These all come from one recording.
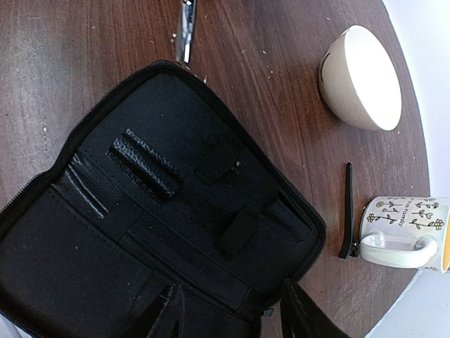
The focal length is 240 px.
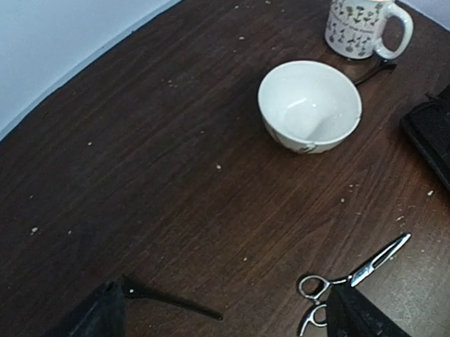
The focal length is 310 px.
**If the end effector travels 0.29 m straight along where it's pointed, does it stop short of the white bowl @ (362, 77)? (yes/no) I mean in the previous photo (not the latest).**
no

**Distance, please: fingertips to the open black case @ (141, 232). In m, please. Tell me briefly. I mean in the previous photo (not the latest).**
The open black case @ (141, 232) is 0.088 m away.

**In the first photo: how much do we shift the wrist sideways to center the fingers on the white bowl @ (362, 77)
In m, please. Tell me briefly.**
Probably 0.123 m right.

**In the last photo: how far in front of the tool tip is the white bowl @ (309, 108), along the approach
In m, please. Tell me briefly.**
0.298 m ahead.

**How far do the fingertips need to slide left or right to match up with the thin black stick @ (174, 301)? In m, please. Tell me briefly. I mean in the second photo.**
Probably 0.054 m left.

